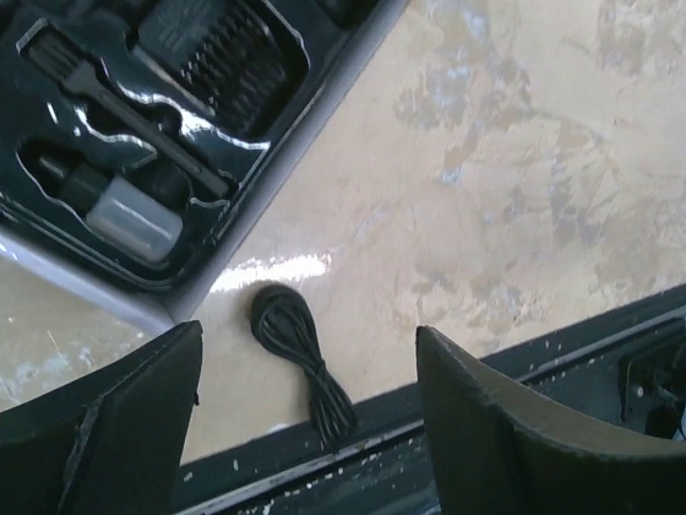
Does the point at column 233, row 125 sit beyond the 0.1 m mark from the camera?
yes
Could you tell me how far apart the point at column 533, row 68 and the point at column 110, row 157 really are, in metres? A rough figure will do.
0.31 m
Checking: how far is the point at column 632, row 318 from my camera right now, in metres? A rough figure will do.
0.49 m
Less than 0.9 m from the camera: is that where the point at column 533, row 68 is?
yes
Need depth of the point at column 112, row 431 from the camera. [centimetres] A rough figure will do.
9 cm
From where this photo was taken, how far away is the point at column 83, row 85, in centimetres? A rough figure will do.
16 cm
